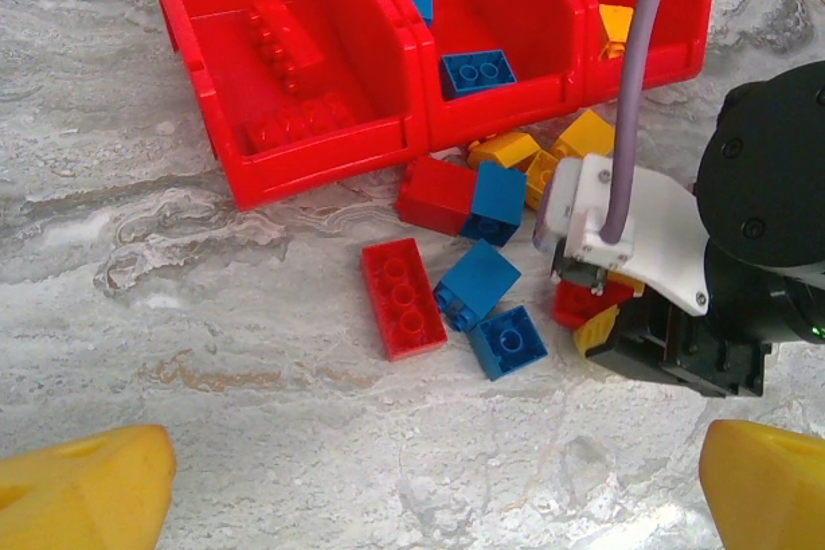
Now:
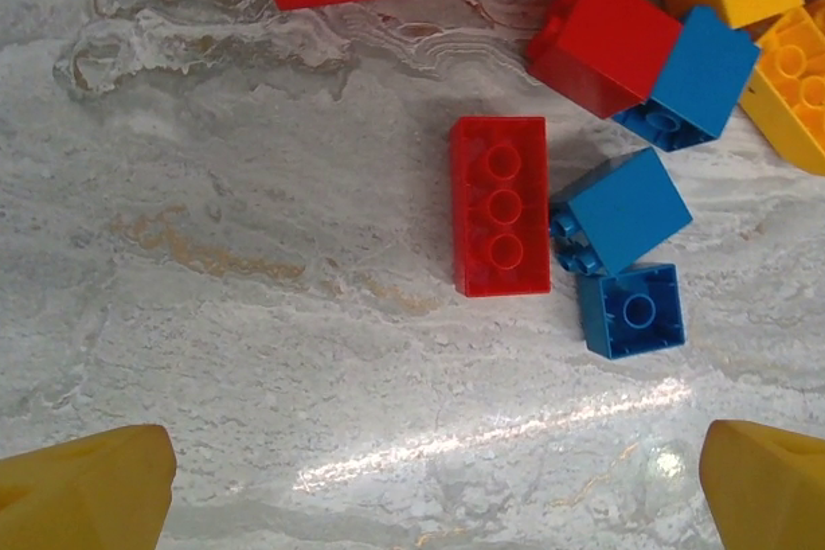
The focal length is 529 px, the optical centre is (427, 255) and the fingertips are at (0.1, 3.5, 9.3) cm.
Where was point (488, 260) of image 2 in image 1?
[401, 329]
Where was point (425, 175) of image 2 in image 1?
[350, 294]
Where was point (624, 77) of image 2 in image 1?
[453, 204]
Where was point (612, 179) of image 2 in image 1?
[463, 261]
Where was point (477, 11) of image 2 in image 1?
[360, 194]
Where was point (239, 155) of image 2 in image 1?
[224, 307]
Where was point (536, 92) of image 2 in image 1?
[408, 230]
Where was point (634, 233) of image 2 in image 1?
[488, 286]
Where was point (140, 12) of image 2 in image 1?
[148, 236]
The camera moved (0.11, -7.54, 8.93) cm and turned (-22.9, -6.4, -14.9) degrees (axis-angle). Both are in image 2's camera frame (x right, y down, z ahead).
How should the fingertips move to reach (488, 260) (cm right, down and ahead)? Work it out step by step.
Match in image 1: (401, 329)
Lens distortion: small
Without the rotation = (401, 329) rotated by (22.9, 6.4, 14.9) degrees = (470, 114)
Disparity in y = 114 - 260 = -146 px
Pixels from centre = 114 - 255 = -141 px
Depth = (focal length · move down - pixels from centre · move ahead) / disparity = (529 · (-7.54) - (-141) · 8.93) / (-146) = (-3988.66 - (-1259.13)) / (-146) = -2729.53 / (-146) = 18.7 cm
Right of the camera = (x - centre x) · depth / focal length = (488 - 427) · 18.7 / 529 = 2.2 cm
Down from the camera = (y - centre y) · depth / focal length = (260 - 255) · 18.7 / 529 = 0.2 cm
From the fingertips = (right, down, depth) - fingertips = (2.2, 0.2, 18.7) - (0.1, 3.5, 9.3) = (2.1, -3.3, 9.4) cm
Would closing now pinch that exact spot? no
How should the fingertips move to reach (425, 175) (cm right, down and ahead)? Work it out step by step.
Match in image 1: (350, 294)
Lens distortion: small
Without the rotation = (350, 294) rotated by (22.9, 6.4, 14.9) degrees = (428, 64)
Disparity in y = 64 - 175 = -111 px
Pixels from centre = 64 - 255 = -191 px
Depth = (focal length · move down - pixels from centre · move ahead) / disparity = (529 · (-7.54) - (-191) · 8.93) / (-111) = (-3988.66 - (-1705.63)) / (-111) = -2283.03 / (-111) = 20.6 cm
Right of the camera = (x - centre x) · depth / focal length = (425 - 427) · 20.6 / 529 = -0.1 cm
Down from the camera = (y - centre y) · depth / focal length = (175 - 255) · 20.6 / 529 = -3.1 cm
From the fingertips = (right, down, depth) - fingertips = (-0.1, -3.1, 20.6) - (0.1, 3.5, 9.3) = (-0.2, -6.6, 11.3) cm
Would closing now pinch that exact spot? no
